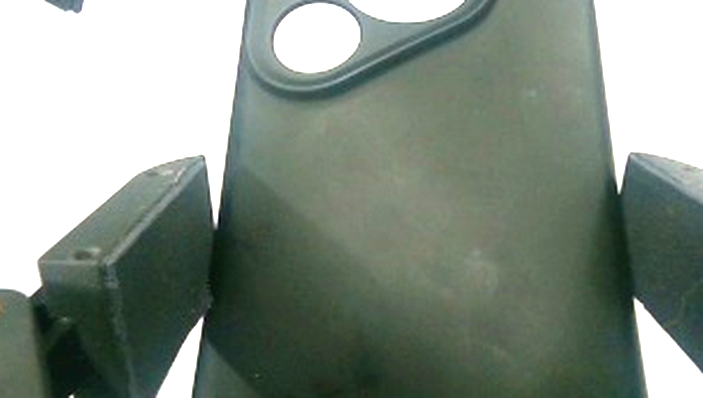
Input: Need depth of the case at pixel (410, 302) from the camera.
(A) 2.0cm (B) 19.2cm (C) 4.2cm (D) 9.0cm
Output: (D) 9.0cm
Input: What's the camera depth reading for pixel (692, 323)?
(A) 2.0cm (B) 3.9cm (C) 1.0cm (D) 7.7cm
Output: (D) 7.7cm
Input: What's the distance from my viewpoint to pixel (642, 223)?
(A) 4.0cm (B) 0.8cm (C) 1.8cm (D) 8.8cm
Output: (D) 8.8cm
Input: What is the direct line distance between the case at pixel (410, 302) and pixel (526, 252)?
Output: 2.2cm
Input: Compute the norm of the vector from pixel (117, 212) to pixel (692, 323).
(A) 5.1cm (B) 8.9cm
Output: (B) 8.9cm
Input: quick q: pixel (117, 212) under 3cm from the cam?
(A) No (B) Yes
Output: (A) No
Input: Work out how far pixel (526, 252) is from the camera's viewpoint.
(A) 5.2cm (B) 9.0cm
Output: (B) 9.0cm
